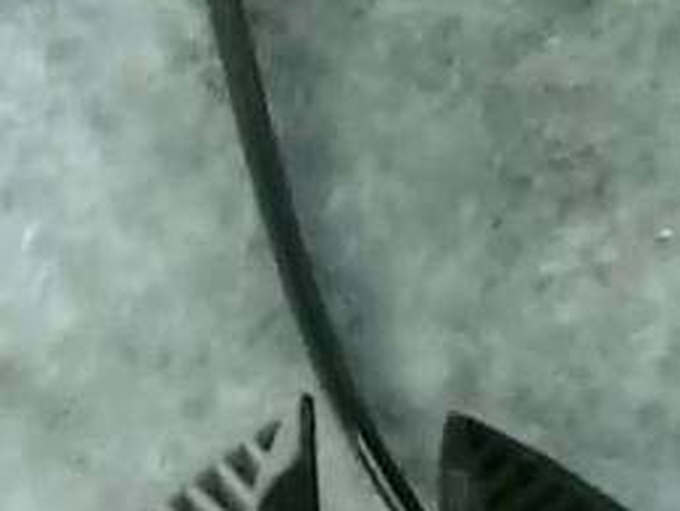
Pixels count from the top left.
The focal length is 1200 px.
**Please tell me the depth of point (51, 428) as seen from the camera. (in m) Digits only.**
0.121

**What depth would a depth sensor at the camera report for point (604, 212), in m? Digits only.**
0.112

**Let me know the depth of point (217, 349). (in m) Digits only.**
0.118

